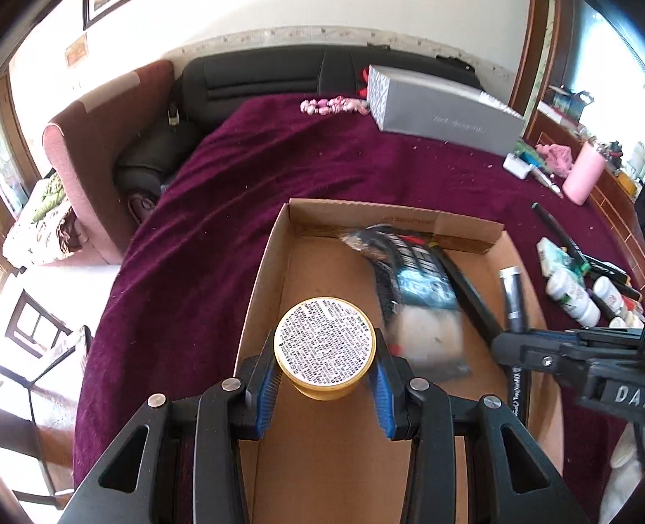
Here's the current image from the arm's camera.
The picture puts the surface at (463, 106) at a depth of 31 centimeters.
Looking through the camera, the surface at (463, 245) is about 21 centimeters away.
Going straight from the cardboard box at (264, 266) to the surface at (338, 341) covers 8 centimeters.
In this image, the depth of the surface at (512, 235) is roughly 24 centimeters.
